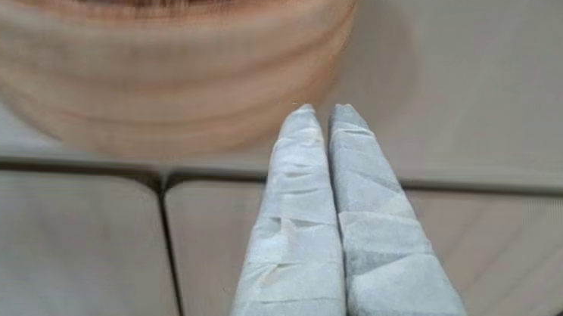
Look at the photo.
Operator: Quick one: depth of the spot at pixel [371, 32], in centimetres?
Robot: 41.0 centimetres
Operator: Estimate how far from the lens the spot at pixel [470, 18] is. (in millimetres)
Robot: 433 millimetres
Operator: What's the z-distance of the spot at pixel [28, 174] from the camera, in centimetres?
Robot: 31.6 centimetres
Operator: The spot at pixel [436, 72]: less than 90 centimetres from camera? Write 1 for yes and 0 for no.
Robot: 1
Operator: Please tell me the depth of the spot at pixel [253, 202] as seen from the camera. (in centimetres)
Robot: 34.3 centimetres
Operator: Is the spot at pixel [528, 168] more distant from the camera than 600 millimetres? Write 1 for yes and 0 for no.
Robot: 0
